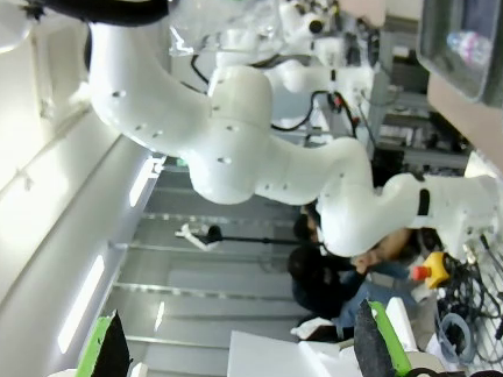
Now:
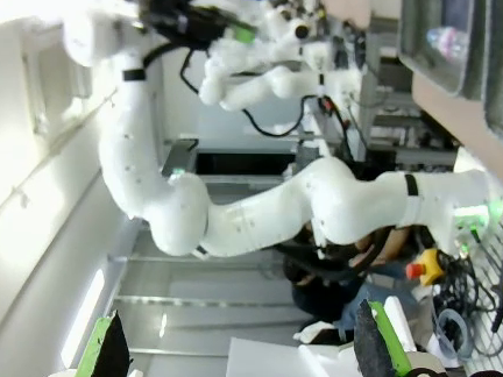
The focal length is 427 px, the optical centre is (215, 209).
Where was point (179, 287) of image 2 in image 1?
[179, 277]
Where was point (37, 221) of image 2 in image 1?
[40, 205]
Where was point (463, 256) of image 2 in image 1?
[471, 261]
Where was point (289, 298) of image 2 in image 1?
[288, 293]
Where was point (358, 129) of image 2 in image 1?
[367, 127]
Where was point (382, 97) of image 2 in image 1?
[393, 96]
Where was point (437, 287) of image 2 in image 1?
[441, 291]
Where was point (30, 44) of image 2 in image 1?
[40, 28]
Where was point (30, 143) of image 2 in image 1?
[36, 126]
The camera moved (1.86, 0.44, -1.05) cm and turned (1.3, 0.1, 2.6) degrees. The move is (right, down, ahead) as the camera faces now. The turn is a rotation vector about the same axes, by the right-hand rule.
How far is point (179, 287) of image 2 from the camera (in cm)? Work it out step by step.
In image 1: (179, 277)
Lens distortion: small
With the camera's turn undone = (179, 277) rotated by (-1.3, -0.1, -2.6) degrees = (181, 289)
Parallax in x = 181 - 179 = 2 px, too small to triangulate
Depth ≈ 416.9 cm
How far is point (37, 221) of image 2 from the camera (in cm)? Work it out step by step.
In image 1: (40, 205)
Lens distortion: too large to triangulate
Depth ≈ 265.5 cm
